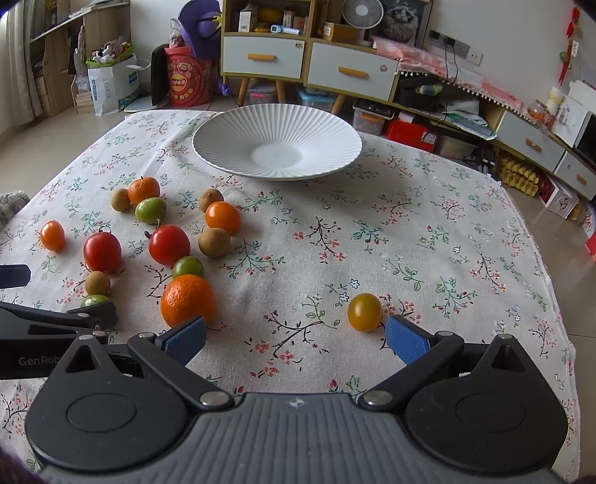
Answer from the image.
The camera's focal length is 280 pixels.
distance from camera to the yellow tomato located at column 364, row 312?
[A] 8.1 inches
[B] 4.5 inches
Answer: [A]
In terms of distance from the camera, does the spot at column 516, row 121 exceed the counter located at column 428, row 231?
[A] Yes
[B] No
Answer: [A]
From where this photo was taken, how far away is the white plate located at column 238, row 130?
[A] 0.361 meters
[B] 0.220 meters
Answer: [A]
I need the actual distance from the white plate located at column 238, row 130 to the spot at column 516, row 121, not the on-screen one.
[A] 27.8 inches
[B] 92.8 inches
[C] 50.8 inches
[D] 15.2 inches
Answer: [C]
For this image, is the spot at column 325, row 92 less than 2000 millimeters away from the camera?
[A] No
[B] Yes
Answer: [B]
